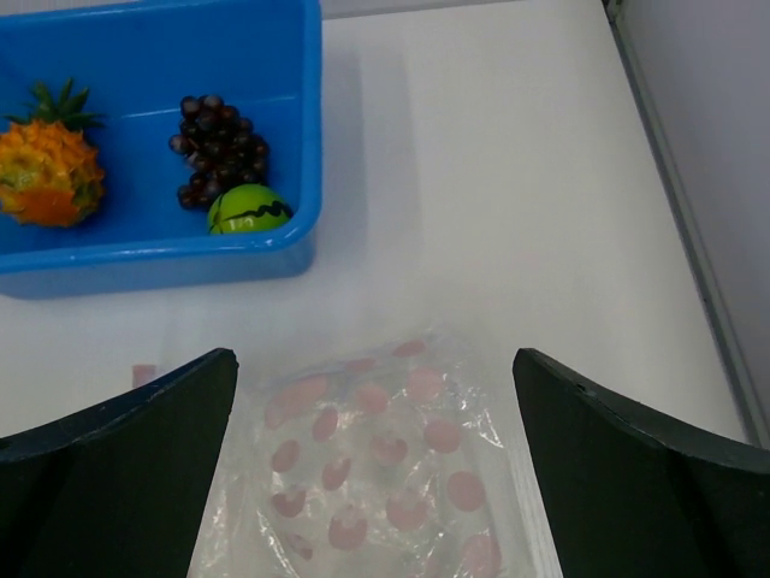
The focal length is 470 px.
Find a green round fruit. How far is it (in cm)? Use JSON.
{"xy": [249, 207], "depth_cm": 42.5}
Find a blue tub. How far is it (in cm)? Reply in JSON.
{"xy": [142, 54], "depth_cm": 52.4}
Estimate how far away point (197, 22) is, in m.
0.497
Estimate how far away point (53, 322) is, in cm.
48.9
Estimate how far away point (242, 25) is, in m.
0.501
